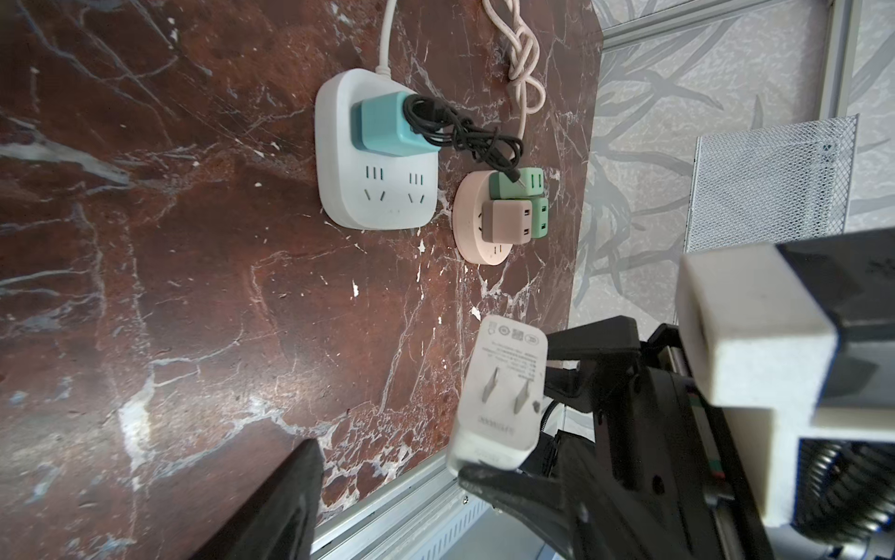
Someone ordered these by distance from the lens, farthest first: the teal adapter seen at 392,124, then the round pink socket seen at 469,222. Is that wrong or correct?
wrong
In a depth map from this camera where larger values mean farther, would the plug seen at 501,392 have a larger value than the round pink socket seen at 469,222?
no
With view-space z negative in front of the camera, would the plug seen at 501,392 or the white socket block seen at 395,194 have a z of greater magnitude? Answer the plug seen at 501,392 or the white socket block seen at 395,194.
the white socket block
